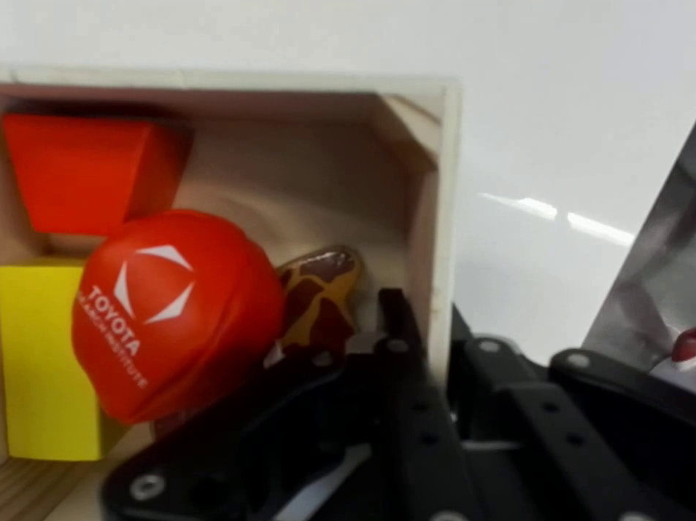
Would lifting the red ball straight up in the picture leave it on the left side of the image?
Yes.

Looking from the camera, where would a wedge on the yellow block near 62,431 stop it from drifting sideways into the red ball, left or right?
Right.

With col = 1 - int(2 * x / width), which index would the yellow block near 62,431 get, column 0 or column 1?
Column 1.

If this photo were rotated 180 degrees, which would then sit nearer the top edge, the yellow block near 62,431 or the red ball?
The yellow block.

